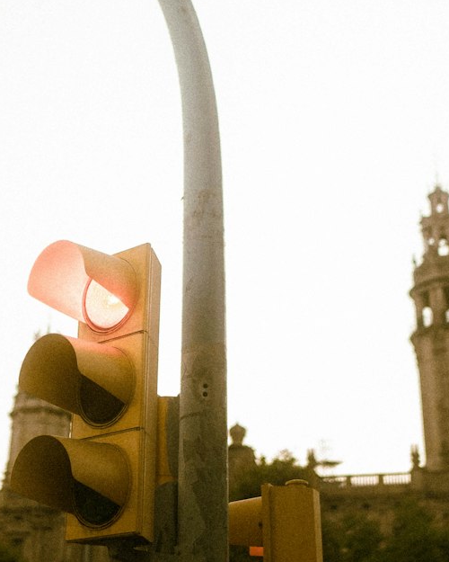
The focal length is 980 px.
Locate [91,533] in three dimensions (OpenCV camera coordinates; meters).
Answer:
(-0.50, 0.94, 3.63)

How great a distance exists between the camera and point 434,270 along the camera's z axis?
256 ft

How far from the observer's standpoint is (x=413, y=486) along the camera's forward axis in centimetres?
6581

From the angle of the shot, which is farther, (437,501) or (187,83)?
(437,501)

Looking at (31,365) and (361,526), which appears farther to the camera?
(361,526)

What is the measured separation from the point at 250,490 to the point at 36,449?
130ft

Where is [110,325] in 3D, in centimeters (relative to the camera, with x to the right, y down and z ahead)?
(-47, 18, 408)

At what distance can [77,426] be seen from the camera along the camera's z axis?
3.97 metres

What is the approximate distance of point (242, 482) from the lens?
43.1 metres

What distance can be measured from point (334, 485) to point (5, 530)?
915 inches

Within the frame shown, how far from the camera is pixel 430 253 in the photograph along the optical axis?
7995 centimetres

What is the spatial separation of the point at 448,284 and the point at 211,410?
7506 cm

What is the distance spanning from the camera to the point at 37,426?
74.9 metres

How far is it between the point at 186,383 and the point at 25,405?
74115 mm

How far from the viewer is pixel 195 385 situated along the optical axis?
3907 millimetres

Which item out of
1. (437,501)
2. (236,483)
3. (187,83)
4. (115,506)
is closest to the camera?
(115,506)

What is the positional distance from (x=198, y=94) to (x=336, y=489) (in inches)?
2529

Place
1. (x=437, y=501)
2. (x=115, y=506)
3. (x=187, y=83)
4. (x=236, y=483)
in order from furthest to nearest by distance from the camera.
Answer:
(x=437, y=501) > (x=236, y=483) > (x=187, y=83) > (x=115, y=506)

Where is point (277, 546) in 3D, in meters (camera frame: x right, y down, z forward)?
(0.23, 1.14, 4.17)

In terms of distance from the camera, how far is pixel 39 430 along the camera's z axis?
72.4 metres

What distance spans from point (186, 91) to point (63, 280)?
1035 millimetres

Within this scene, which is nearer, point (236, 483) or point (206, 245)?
point (206, 245)

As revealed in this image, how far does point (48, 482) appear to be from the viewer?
3.62 metres
